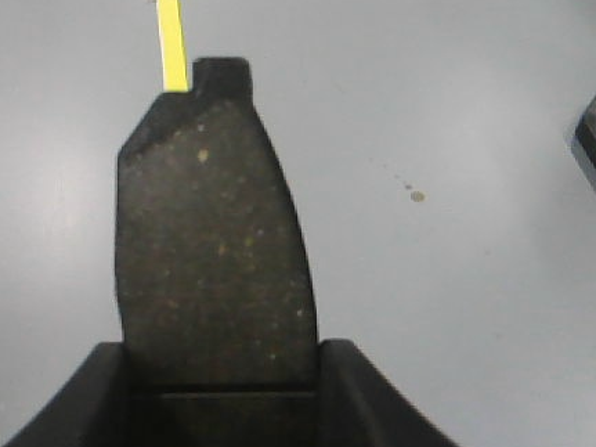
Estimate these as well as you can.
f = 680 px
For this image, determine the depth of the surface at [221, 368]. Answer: 0.112 meters
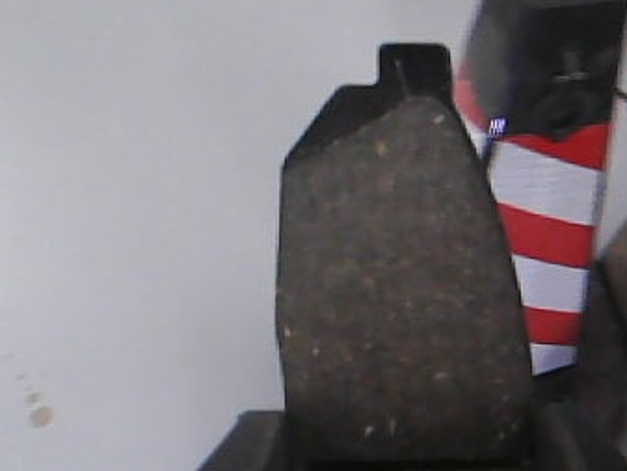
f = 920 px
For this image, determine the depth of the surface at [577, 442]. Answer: 0.102 meters
